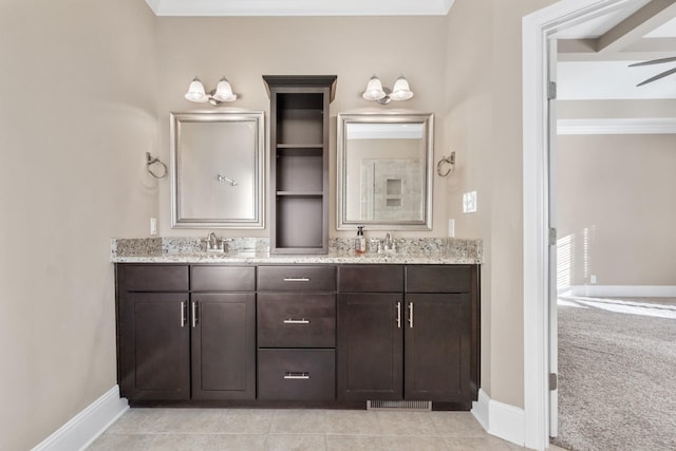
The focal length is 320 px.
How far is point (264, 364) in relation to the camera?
6.39ft

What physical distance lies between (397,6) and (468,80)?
34.5 inches

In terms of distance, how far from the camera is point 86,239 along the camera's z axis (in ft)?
5.71

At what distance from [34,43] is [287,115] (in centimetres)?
142

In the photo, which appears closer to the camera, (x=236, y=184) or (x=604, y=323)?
(x=236, y=184)

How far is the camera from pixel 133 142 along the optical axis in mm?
2182

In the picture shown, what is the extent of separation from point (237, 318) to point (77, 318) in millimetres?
792

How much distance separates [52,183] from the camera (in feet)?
5.00

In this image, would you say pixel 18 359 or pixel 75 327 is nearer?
pixel 18 359

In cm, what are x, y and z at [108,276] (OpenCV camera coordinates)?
(-136, 30, 191)

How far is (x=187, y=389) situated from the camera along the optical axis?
1939 mm

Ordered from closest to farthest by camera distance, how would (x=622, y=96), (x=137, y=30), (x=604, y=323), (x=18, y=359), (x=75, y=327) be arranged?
(x=18, y=359) → (x=75, y=327) → (x=137, y=30) → (x=604, y=323) → (x=622, y=96)

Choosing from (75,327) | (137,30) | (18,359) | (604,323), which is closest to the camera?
(18,359)

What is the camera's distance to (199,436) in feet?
5.75

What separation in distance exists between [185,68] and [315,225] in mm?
1564

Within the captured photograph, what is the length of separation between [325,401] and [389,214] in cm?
136

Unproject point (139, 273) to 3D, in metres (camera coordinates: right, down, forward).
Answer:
(-1.20, 0.29, 1.95)

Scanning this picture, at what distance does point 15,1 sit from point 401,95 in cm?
206

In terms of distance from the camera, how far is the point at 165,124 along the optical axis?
2.49 m

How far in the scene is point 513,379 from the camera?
1738 millimetres

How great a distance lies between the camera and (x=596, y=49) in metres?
3.12

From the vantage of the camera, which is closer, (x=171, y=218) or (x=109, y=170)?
(x=109, y=170)

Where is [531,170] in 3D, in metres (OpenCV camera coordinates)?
(0.99, -0.28, 1.66)
